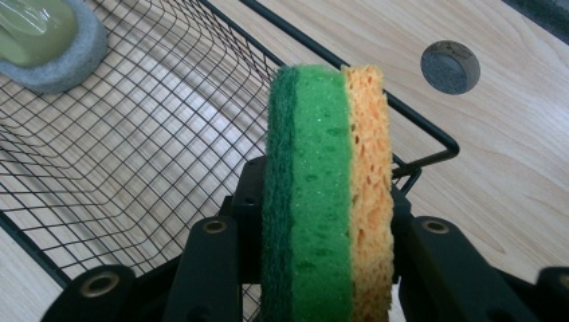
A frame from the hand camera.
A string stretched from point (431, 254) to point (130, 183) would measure 20.8 cm.
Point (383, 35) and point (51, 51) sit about 25.4 cm from each other.
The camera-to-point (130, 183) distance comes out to 21.2 cm.
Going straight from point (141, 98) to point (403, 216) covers 21.8 cm.
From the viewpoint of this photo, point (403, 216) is 7.4 cm away.
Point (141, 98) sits 22.7 cm from the camera.
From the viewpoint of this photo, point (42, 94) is 22.7 cm away.
